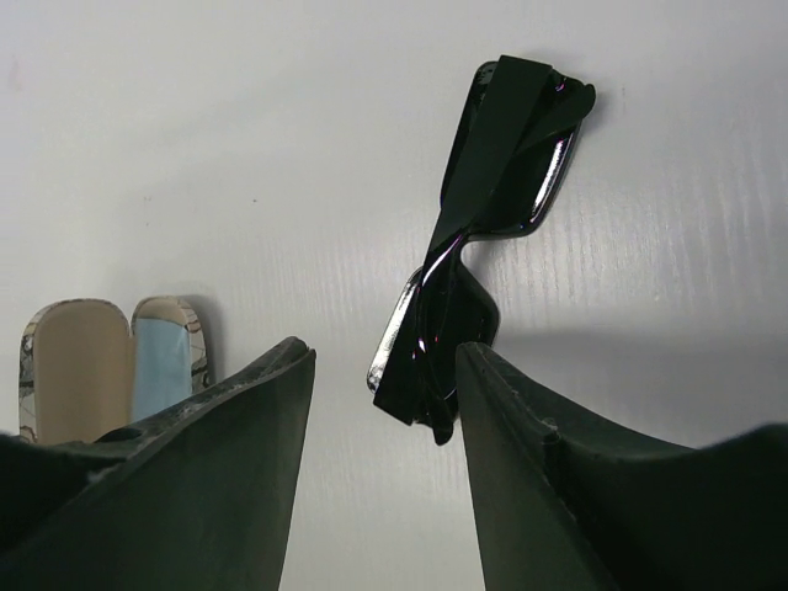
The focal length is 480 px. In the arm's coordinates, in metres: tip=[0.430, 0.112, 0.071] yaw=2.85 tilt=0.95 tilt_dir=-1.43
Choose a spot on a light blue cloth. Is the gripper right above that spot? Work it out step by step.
Light blue cloth: pixel (160, 357)
Spot straight below the gripper: (433, 340)
Gap right in the picture: about -0.168 m
Gap up in the picture: about -0.022 m
Picture right, in the arm's axes = (cos(yaw), sin(yaw)) = (cos(2.85), sin(2.85)) = (-0.958, 0.287)
Picture up, in the arm's axes = (-sin(yaw), cos(yaw)) = (-0.287, -0.958)
Move = gap right * picture right + gap up * picture up = -0.168 * (-0.958, 0.287) + (-0.022) * (-0.287, -0.958) = (0.167, -0.027) m
New position = tip + move = (0.430, 0.112) + (0.167, -0.027) = (0.597, 0.085) m
Distance to move = sqrt(0.167^2 + (-0.027)^2) = 0.169 m
Lined up (within 0.02 m)? 0.169 >= 0.02, so no
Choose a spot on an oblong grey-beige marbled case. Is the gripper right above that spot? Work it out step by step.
Oblong grey-beige marbled case: pixel (76, 363)
Spot straight below the gripper: (433, 340)
Gap right in the picture: about -0.195 m
Gap up in the picture: about -0.024 m
Picture right, in the arm's axes = (cos(yaw), sin(yaw)) = (cos(2.85), sin(2.85)) = (-0.958, 0.287)
Picture up, in the arm's axes = (-sin(yaw), cos(yaw)) = (-0.287, -0.958)
Move = gap right * picture right + gap up * picture up = -0.195 * (-0.958, 0.287) + (-0.024) * (-0.287, -0.958) = (0.194, -0.033) m
New position = tip + move = (0.430, 0.112) + (0.194, -0.033) = (0.624, 0.079) m
Distance to move = sqrt(0.194^2 + (-0.033)^2) = 0.197 m
Lined up (within 0.02 m)? 0.197 >= 0.02, so no
